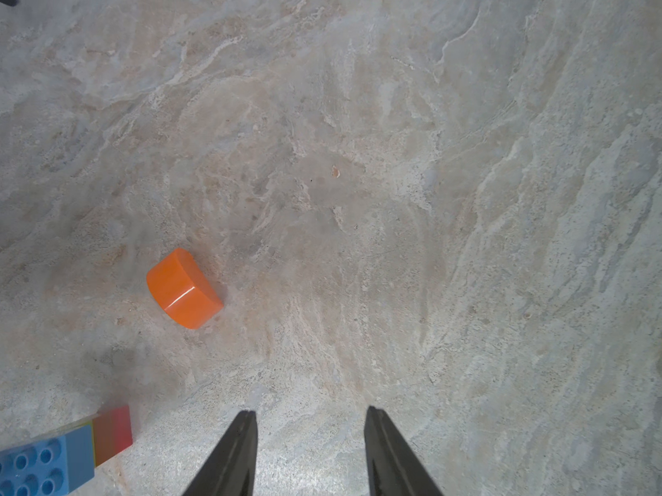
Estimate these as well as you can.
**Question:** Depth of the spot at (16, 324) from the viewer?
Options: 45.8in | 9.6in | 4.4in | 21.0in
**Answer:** 9.6in

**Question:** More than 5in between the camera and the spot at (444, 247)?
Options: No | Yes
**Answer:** Yes

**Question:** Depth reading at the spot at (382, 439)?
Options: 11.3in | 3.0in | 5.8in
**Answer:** 3.0in

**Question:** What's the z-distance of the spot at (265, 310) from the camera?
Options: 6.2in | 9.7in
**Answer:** 9.7in

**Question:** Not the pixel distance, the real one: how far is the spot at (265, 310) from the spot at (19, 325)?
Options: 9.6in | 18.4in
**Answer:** 9.6in

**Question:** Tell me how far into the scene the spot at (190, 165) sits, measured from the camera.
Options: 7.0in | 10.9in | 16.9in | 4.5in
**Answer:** 10.9in

